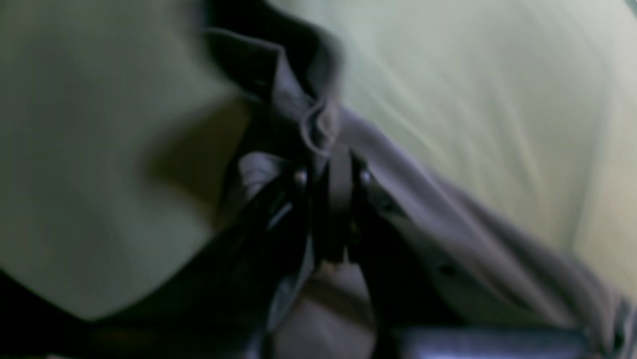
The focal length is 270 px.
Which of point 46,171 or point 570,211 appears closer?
point 46,171

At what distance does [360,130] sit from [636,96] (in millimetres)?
332

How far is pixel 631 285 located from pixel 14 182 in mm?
485

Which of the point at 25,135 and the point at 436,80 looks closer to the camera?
the point at 25,135

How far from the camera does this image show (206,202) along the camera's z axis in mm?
167

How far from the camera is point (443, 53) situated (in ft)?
0.737

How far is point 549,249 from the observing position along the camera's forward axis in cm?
22.1

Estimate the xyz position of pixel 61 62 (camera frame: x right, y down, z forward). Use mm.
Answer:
(-158, -72, 160)

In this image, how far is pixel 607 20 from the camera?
0.286 metres

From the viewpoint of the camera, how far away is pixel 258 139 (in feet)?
0.572

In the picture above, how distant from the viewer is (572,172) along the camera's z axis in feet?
0.814

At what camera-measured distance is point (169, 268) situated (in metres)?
0.158

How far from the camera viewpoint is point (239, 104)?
0.177 meters

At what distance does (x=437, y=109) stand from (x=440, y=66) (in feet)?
0.126

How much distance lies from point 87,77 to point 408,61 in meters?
0.220

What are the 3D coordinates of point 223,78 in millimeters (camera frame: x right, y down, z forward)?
(-67, -69, 178)

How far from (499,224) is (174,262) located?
0.236 metres

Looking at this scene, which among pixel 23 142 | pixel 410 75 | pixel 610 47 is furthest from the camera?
pixel 610 47

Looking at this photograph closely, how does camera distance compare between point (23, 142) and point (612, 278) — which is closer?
point (23, 142)

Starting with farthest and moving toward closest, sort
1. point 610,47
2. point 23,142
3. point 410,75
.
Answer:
point 610,47 > point 410,75 > point 23,142

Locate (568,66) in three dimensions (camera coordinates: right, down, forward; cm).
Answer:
(24.0, -11.4, 26.1)

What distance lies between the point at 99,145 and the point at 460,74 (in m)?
0.266

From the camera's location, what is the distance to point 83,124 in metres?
0.158
